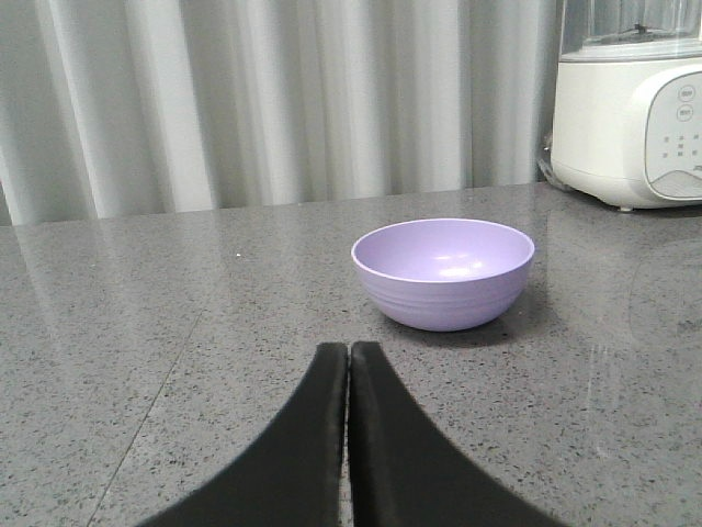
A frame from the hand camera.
Q: What's the straight-line gap from fingertip to the bowl? In millimeters, please.
A: 353
